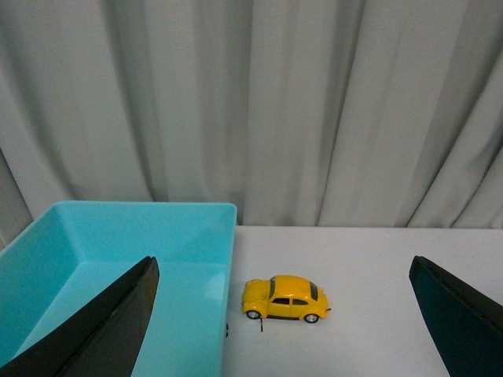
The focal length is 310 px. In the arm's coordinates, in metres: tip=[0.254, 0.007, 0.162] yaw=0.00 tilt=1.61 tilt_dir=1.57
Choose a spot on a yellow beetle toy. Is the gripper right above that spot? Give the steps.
Yellow beetle toy: pixel (284, 298)
Spot straight below the gripper: below the image
Error right in the image: about 0.033 m
Error up in the image: about 0.186 m
Image right, in the arm's axes = (cos(yaw), sin(yaw)) = (cos(0.00), sin(0.00)) = (1.000, 0.000)
Image up, in the arm's axes = (-sin(yaw), cos(yaw)) = (0.000, 1.000)
Move = error right * image right + error up * image up = 0.033 * (1.000, 0.000) + 0.186 * (0.000, 1.000) = (0.033, 0.186) m
New position = tip + move = (0.254, 0.007) + (0.033, 0.186) = (0.287, 0.193) m
Length of the move = sqrt(0.033^2 + 0.186^2) = 0.189 m
Lined up (within 0.02 m)? 0.189 >= 0.02, so no
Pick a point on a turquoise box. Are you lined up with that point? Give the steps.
Turquoise box: pixel (118, 258)
Spot straight below the gripper: below the image
Error right in the image: about -0.199 m
Error up in the image: about 0.279 m
Image right, in the arm's axes = (cos(yaw), sin(yaw)) = (cos(0.00), sin(0.00)) = (1.000, 0.000)
Image up, in the arm's axes = (-sin(yaw), cos(yaw)) = (0.000, 1.000)
Move = error right * image right + error up * image up = -0.199 * (1.000, 0.000) + 0.279 * (0.000, 1.000) = (-0.199, 0.279) m
New position = tip + move = (0.254, 0.007) + (-0.199, 0.279) = (0.055, 0.286) m
Length of the move = sqrt((-0.199)^2 + 0.279^2) = 0.343 m
Lined up (within 0.02 m)? 0.343 >= 0.02, so no
